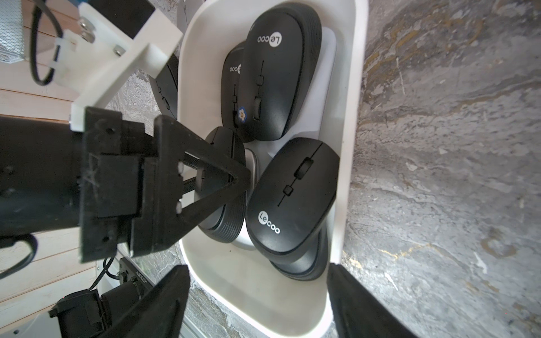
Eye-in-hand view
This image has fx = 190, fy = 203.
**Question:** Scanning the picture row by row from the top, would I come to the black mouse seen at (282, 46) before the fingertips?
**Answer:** yes

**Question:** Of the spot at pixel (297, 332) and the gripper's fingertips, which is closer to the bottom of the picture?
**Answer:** the spot at pixel (297, 332)

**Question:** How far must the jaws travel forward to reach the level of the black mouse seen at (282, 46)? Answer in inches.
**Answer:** approx. 4 inches

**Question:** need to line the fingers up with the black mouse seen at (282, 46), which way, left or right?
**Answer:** right

